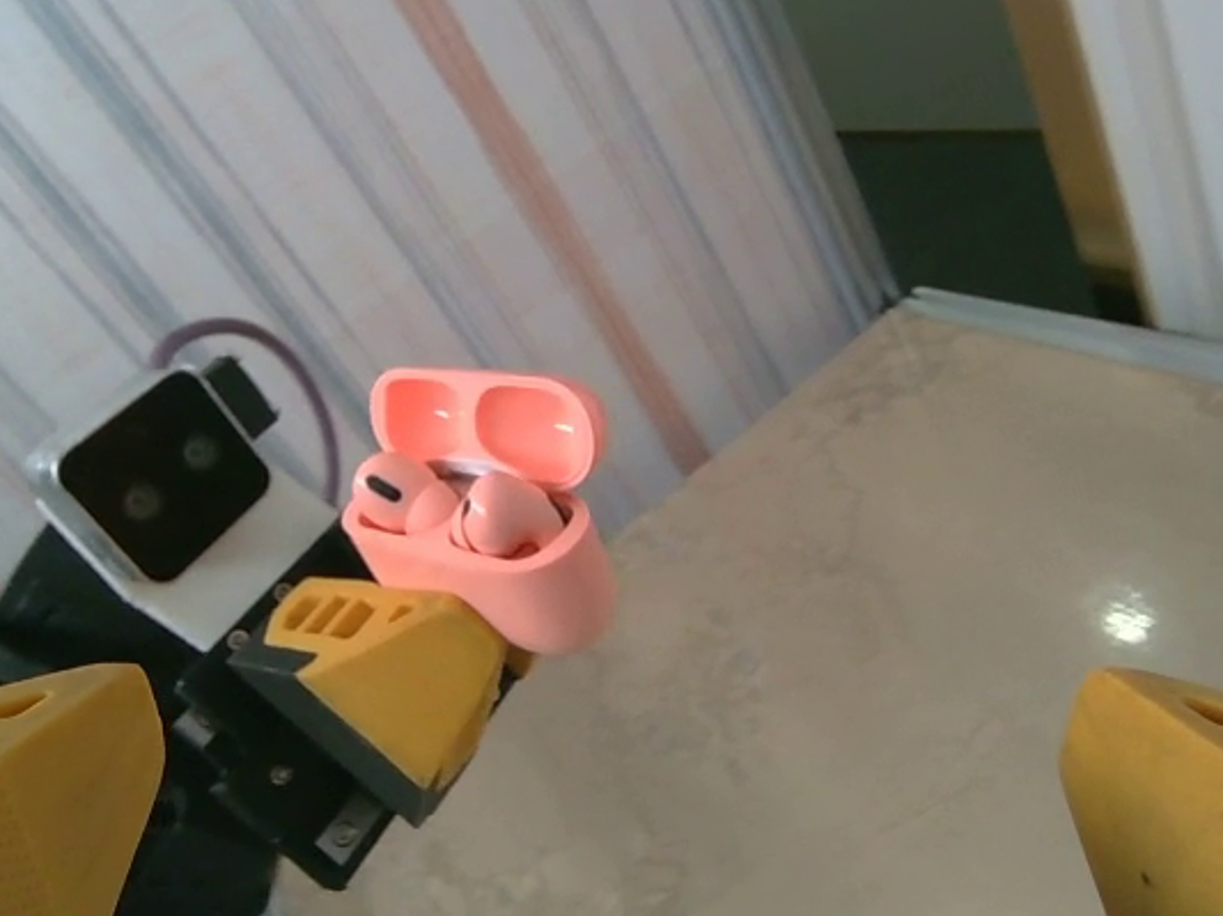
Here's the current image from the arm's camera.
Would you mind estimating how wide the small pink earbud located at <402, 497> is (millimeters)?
~19 millimetres

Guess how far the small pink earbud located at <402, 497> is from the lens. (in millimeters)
~179 millimetres

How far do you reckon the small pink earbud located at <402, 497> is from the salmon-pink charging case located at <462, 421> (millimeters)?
~19 millimetres

